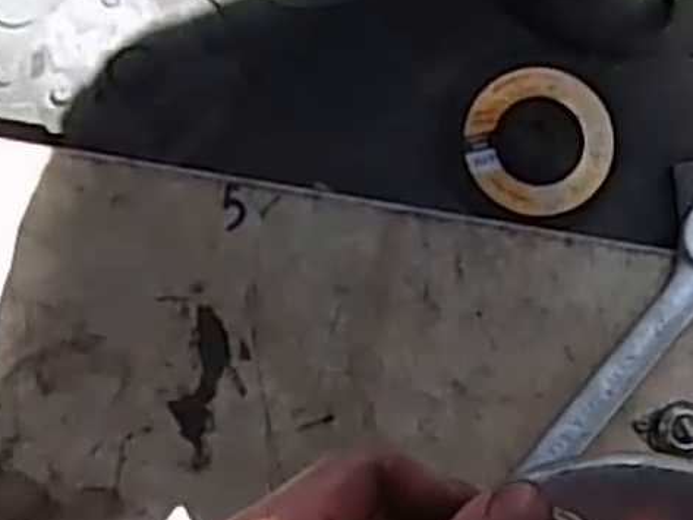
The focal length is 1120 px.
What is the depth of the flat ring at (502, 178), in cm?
61.4
